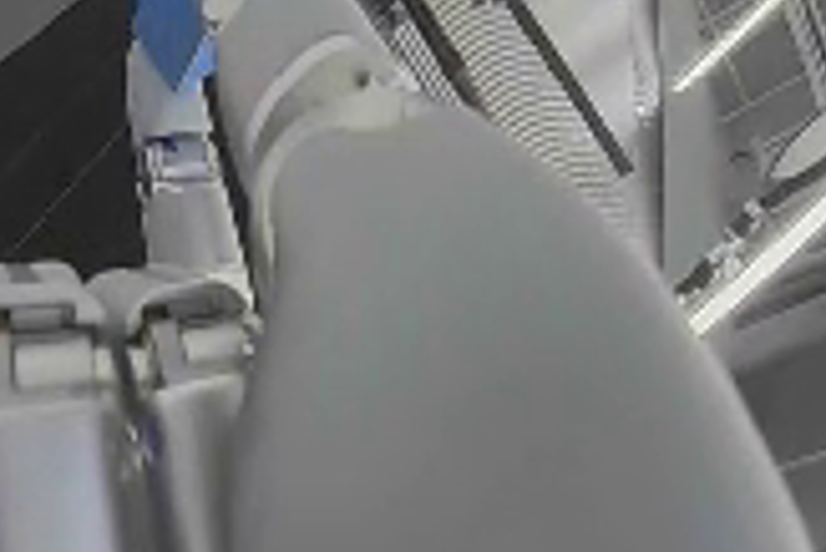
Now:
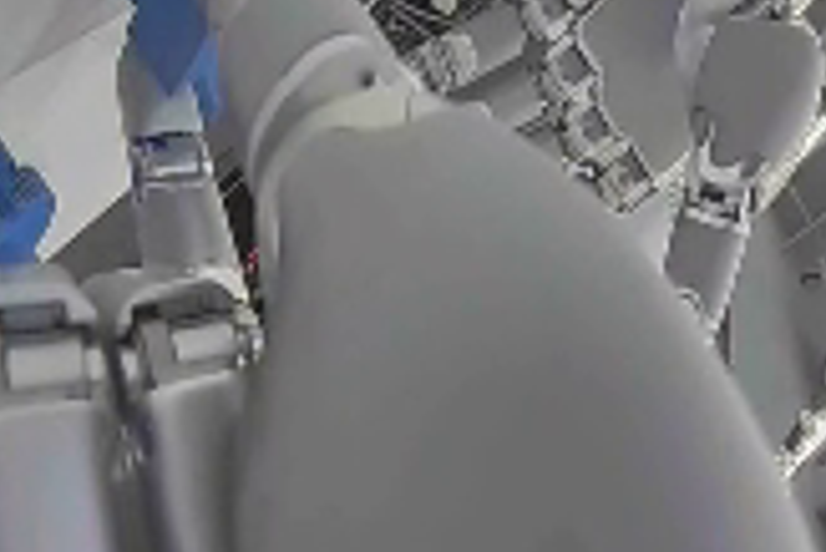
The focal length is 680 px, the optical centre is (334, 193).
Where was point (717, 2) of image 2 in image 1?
out of view
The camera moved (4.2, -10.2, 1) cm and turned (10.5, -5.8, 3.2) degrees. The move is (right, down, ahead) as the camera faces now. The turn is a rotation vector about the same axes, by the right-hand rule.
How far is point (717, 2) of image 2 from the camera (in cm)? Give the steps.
Match in image 1: out of view, so can't triangulate
Depth ≈ 22.1 cm
